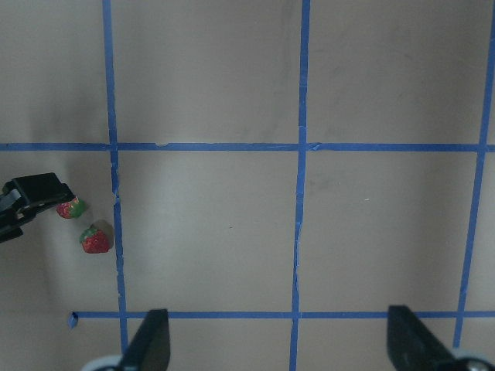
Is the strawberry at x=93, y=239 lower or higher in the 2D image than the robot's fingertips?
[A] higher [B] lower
[A]

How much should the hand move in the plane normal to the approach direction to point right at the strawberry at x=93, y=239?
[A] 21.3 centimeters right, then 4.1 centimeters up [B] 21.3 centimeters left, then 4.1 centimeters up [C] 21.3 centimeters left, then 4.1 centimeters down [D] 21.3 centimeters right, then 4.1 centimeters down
[C]

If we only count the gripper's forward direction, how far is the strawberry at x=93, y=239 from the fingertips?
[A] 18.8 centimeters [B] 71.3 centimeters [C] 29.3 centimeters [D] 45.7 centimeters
[C]

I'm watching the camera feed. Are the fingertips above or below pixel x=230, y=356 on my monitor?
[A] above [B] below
[A]

